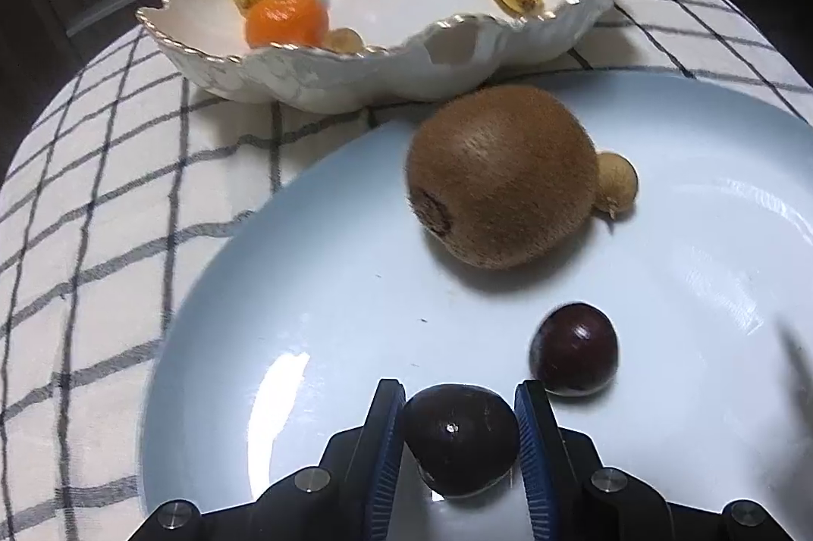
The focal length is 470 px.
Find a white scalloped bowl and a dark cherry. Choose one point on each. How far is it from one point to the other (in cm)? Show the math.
White scalloped bowl: at (390, 79), depth ≈ 16.3 cm
Dark cherry: at (462, 435), depth ≈ 10.2 cm
Difference in the image plane ≈ 11.3 cm
Depth difference = 16.3 - 10.2 = 6.1 cm
Straight-line distance = sqrt(difference in the image plane^2 + depth difference^2) = sqrt(11.3^2 + 6.1^2) = 12.8 cm
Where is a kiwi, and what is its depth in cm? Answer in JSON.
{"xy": [501, 173], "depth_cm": 12.6}
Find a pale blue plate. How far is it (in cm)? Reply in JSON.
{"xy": [284, 306], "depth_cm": 15.3}
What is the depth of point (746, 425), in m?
0.13
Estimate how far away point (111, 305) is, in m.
0.17
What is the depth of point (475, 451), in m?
0.10
